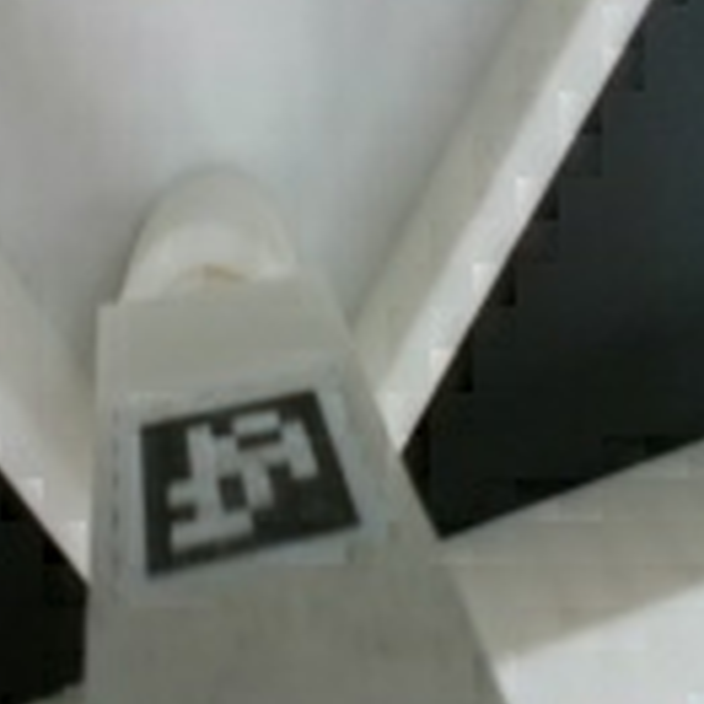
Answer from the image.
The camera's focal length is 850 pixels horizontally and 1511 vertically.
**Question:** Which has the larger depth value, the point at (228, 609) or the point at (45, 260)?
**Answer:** For the point at (228, 609) versus the point at (45, 260), the deeper object is the point at (45, 260).

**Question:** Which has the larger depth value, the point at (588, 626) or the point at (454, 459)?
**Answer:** For the point at (588, 626) versus the point at (454, 459), the deeper object is the point at (454, 459).

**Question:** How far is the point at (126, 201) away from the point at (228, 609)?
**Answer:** Measured point to point, the point at (126, 201) and the point at (228, 609) are 3.5 in apart.

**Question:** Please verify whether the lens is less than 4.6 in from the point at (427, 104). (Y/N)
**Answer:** N

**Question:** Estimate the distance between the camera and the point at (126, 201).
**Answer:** The camera is separated from the point at (126, 201) by 5.9 in.

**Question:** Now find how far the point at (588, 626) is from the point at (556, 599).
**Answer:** As the crow flies, the point at (556, 599) to the point at (588, 626) is 0.3 in.

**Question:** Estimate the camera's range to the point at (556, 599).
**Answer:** Relative to the camera, the point at (556, 599) sits at a depth of 6.0 in.

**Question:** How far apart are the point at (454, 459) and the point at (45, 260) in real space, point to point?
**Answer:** Measured in 3D, the distance from the point at (454, 459) to the point at (45, 260) is 3.2 in.

